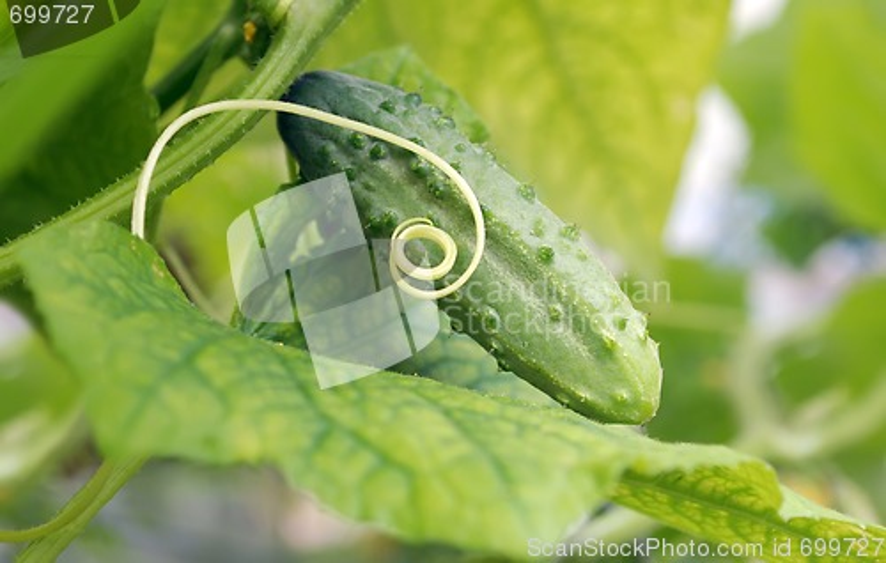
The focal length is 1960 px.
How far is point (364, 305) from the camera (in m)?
0.46
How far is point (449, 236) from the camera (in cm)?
42.1
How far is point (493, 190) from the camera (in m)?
0.43
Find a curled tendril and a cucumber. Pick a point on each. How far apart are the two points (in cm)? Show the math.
Curled tendril: pixel (401, 231), depth ≈ 42.6 cm
Cucumber: pixel (516, 264), depth ≈ 42.0 cm
Difference in the image plane ≈ 2.6 cm
Depth difference = 42.6 - 42.0 = 0.6 cm
Straight-line distance = √(difference in the image plane² + depth difference²) = √(2.6² + 0.6²) = 2.7 cm
